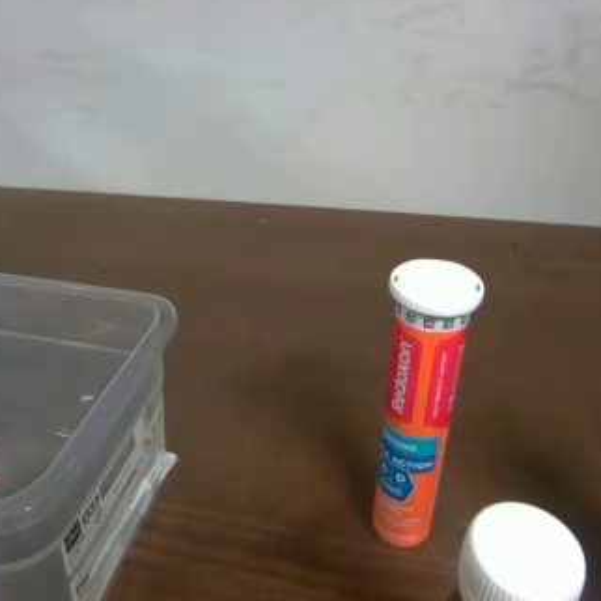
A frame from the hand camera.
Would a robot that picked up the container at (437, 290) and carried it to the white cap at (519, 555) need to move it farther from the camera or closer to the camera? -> closer
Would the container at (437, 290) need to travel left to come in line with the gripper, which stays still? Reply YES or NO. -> YES
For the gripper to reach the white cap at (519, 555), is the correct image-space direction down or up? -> down
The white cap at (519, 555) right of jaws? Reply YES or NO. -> YES
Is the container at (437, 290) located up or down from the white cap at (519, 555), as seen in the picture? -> up
